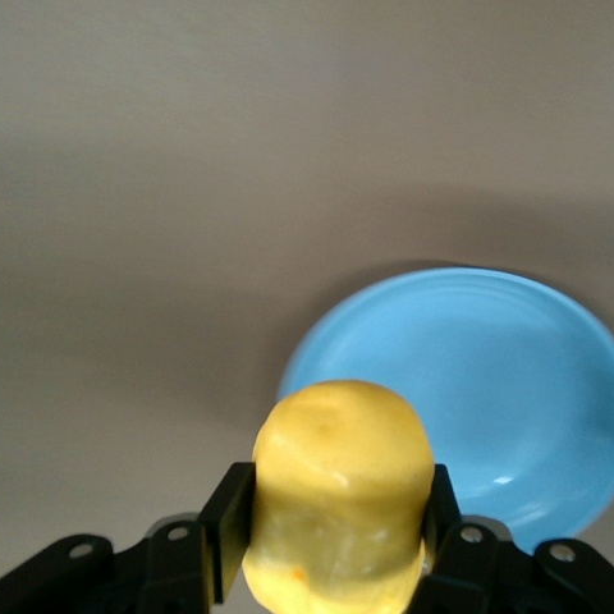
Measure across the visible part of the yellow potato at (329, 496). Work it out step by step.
Actual span ≈ 5.1 cm
Endpoints: (253, 496), (429, 496)
Apparent span = 429 − 253 = 176 px
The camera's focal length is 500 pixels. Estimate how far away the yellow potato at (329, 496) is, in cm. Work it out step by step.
Distance = focal length × actual span / apparent span = 500 × 5.1 / 176 = 14.5 cm
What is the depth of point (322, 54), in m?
0.239
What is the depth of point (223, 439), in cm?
31.8
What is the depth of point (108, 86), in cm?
25.1
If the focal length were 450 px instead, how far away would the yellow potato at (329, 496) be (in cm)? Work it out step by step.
Distance = focal length × actual span / apparent span = 450 × 5.1 / 176 = 13.0 cm
